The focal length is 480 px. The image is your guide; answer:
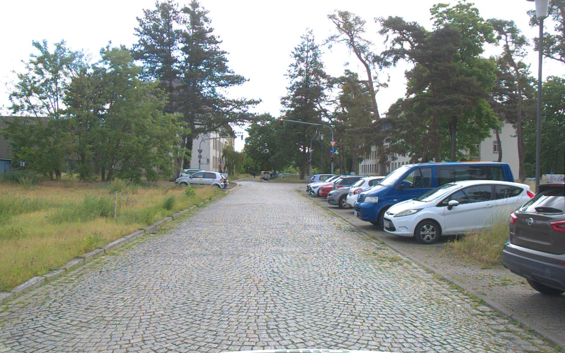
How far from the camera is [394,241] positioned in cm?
1182

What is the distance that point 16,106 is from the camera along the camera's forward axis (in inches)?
1275

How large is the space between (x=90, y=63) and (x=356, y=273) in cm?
3301

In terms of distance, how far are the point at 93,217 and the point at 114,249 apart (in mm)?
3329

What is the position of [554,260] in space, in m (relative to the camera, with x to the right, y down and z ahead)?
(3.09, 0.96, 5.48)

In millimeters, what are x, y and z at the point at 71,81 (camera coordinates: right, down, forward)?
(-16691, -6766, 36776)

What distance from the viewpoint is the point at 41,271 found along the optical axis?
6951 mm

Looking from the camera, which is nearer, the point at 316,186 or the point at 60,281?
the point at 60,281

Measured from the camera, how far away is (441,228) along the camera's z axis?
459 inches

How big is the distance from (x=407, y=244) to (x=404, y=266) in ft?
8.63

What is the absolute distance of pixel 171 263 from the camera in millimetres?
8164

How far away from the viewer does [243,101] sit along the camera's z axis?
57547 millimetres

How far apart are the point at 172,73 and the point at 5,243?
1790 inches

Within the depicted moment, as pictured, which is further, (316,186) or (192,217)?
(316,186)

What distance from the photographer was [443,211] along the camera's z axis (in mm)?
11536

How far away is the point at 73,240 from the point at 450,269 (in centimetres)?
718

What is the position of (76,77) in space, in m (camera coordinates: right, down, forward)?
(-16.38, -7.09, 36.87)

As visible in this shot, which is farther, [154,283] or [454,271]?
[454,271]

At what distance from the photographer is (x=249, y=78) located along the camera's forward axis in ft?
194

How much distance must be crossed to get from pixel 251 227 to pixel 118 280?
21.8ft

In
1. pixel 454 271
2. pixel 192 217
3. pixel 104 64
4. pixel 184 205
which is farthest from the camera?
pixel 104 64

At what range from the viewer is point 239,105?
57.6 meters

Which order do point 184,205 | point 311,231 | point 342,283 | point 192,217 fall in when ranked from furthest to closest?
point 184,205 → point 192,217 → point 311,231 → point 342,283
